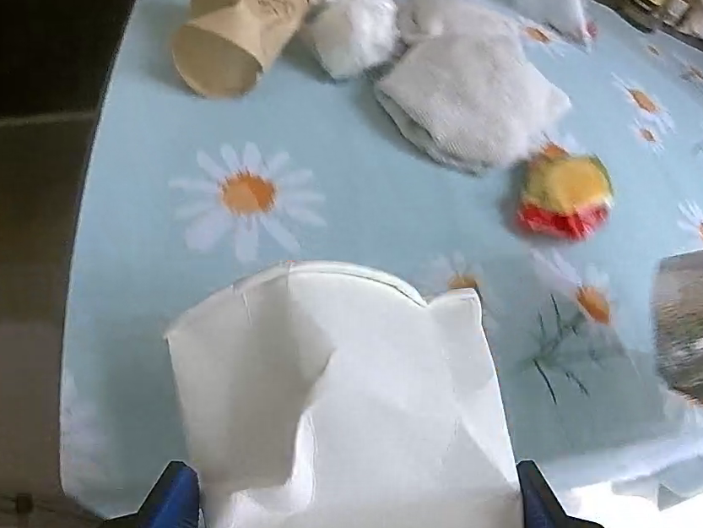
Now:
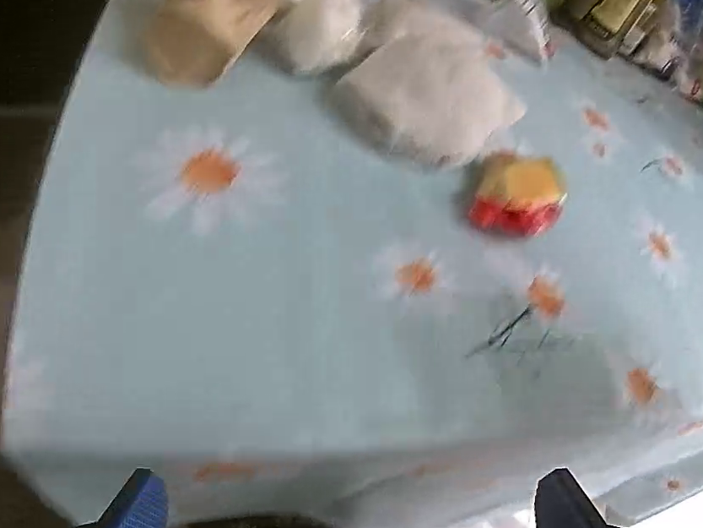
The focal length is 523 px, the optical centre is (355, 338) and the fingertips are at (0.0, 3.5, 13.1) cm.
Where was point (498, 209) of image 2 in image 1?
[546, 214]
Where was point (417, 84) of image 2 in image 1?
[456, 86]
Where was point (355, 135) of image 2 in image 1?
[396, 140]
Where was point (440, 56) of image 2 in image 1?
[479, 54]
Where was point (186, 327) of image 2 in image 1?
[235, 358]
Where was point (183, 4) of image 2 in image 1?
[208, 18]
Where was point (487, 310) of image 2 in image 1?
[536, 319]
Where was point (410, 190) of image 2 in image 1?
[455, 197]
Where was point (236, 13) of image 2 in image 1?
[263, 24]
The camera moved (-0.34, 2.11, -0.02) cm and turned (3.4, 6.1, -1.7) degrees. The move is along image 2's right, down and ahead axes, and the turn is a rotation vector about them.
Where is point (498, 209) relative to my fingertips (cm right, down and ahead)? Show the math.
In image 1: (546, 214)
Lens distortion: large, but it mostly cancels out here
With the camera's turn undone = (546, 214) rotated by (-3.4, -6.1, 1.7) degrees = (486, 254)
Disparity in y = 254 - 209 = 45 px
Pixels from centre = 254 - 338 = -84 px
Depth = (focal length * move down - pixels from centre * move ahead) / disparity = (523 * 2.11 - (-84) * (-0.02)) / 45 = (1103.53 - 1.68) / 45 = 1101.85 / 45 = 24.5 cm
Right of the camera: about 7.0 cm
Down from the camera: about -6.3 cm
Offset = (right, down, depth) - fingertips = (7.0, -6.3, 24.5) - (0.0, 3.5, 13.1) = (7.0, -9.8, 11.4) cm
Between the fingers? no
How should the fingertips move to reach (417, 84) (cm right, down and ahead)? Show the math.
In image 1: (456, 86)
Lens distortion: large, but it mostly cancels out here
With the camera's turn undone = (456, 86) rotated by (-3.4, -6.1, 1.7) degrees = (404, 129)
Disparity in y = 129 - 84 = 45 px
Pixels from centre = 129 - 338 = -209 px
Depth = (focal length * move down - pixels from centre * move ahead) / disparity = (523 * 2.11 - (-209) * (-0.02)) / 45 = (1103.53 - 4.18) / 45 = 1099.35 / 45 = 24.4 cm
Right of the camera: about 3.2 cm
Down from the camera: about -13.0 cm
Offset = (right, down, depth) - fingertips = (3.2, -13.0, 24.4) - (0.0, 3.5, 13.1) = (3.2, -16.5, 11.3) cm
Between the fingers? no
